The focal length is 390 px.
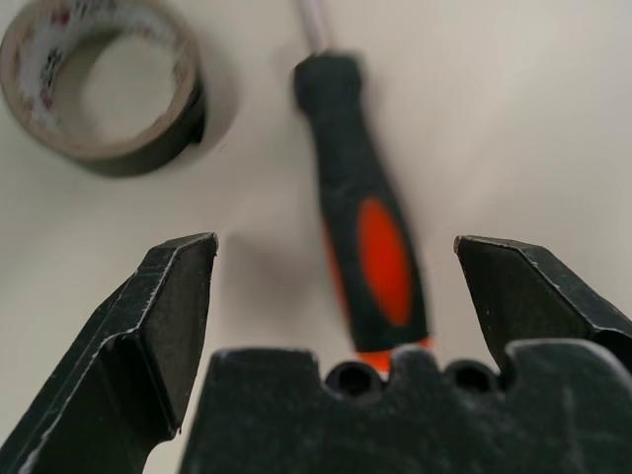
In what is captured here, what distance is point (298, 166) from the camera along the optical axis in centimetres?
11.9

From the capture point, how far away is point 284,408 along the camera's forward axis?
0.050 m

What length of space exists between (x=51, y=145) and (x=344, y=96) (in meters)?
0.079

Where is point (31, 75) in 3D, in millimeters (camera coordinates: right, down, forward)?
(-78, -44, 106)

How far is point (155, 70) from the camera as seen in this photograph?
0.384 ft

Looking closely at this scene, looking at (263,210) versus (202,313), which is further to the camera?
(263,210)

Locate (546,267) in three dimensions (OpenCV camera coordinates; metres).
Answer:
(0.043, 0.006, 0.072)

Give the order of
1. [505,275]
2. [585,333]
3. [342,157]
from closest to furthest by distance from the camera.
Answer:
[585,333] → [505,275] → [342,157]

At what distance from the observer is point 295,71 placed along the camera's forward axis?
112mm

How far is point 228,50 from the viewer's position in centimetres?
12.2

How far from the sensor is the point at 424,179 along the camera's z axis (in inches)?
4.78

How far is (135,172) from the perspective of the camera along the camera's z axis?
114mm

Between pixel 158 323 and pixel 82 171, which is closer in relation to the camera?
pixel 158 323

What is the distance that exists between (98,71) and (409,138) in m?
0.097

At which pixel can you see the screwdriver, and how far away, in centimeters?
(370,261), 10.2 centimeters

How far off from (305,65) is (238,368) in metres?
0.088

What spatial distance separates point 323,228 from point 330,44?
0.060m

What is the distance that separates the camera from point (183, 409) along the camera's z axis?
71mm
